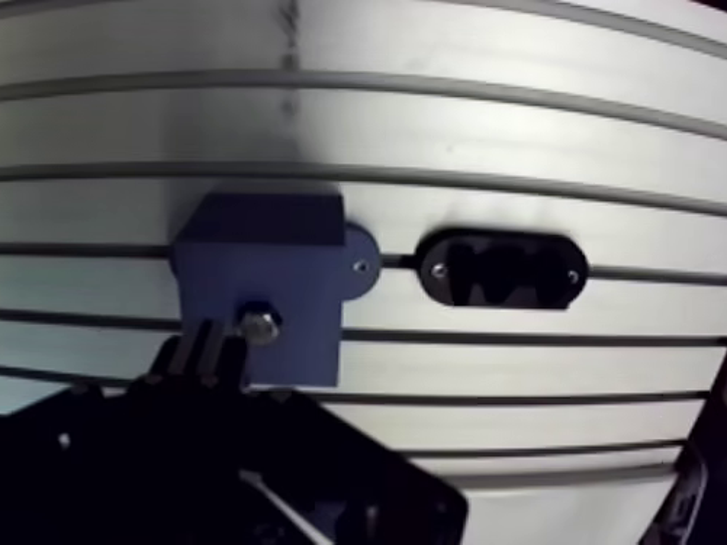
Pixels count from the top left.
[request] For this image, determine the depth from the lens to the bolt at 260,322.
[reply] Somewhere near 9.5 inches.
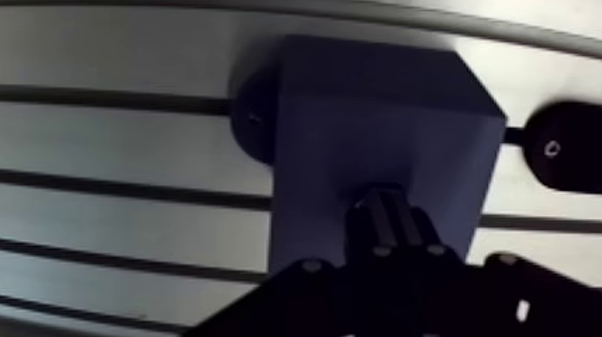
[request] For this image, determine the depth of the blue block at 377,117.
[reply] Somewhere near 6.5 inches.
